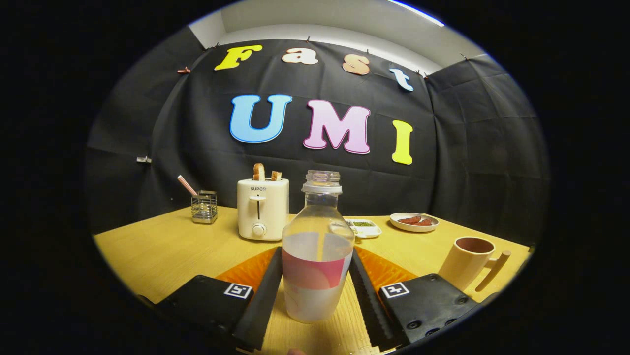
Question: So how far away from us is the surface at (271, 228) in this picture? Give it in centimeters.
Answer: roughly 34.3 cm

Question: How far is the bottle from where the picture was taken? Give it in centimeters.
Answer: roughly 10.7 cm

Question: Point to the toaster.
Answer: (262, 209)

